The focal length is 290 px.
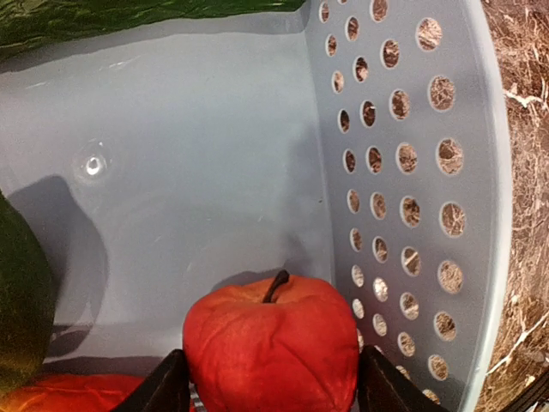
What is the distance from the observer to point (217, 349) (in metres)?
0.076

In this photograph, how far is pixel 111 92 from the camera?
10.1cm

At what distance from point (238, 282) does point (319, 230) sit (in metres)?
0.041

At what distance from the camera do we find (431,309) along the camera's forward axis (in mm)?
70

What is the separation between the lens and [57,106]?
9.6cm

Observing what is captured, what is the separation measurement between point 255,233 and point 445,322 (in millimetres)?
79

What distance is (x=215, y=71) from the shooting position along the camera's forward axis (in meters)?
0.109

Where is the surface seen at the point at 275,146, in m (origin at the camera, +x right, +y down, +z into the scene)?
(0.004, -0.025, 0.118)

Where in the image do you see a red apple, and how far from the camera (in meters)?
(270, 343), 0.073 meters

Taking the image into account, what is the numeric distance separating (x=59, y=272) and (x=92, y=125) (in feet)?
0.209

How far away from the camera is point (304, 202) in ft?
0.403

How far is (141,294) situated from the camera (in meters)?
0.112

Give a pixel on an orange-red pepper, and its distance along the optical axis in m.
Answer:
(69, 392), 0.081 m

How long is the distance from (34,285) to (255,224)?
8.9cm

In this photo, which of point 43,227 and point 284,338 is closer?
point 284,338

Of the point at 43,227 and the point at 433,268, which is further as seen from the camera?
the point at 43,227

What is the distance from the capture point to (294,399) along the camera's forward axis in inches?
2.66

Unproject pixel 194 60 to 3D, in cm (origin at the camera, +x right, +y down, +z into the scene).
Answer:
(-2.9, -5.9, 10.7)
